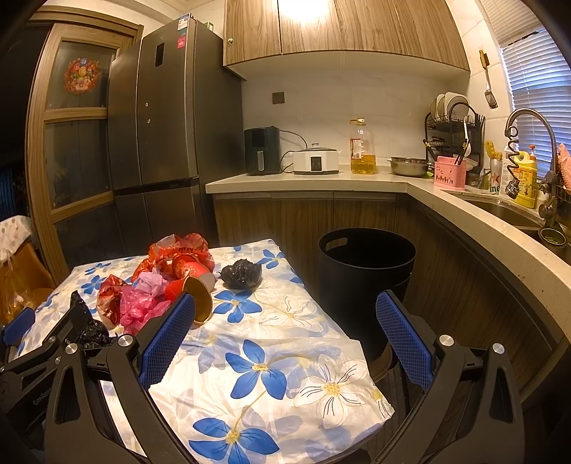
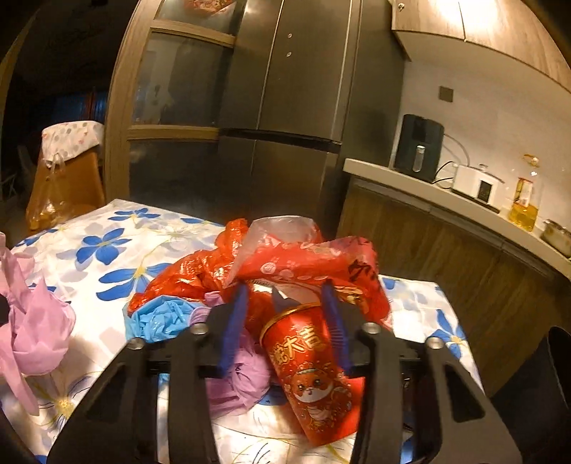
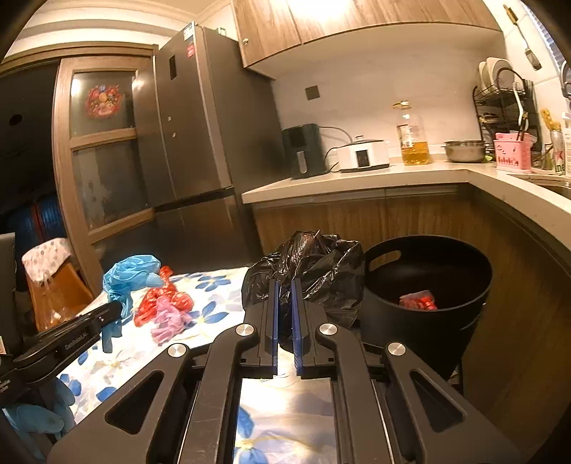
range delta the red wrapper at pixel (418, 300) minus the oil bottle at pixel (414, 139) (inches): -21
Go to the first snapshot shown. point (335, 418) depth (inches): 8
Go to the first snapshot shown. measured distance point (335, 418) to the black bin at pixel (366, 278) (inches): 10
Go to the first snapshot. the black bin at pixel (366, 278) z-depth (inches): 15
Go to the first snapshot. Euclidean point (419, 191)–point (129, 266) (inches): 40
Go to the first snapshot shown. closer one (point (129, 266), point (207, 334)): point (207, 334)
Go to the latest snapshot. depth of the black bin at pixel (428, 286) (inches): 14
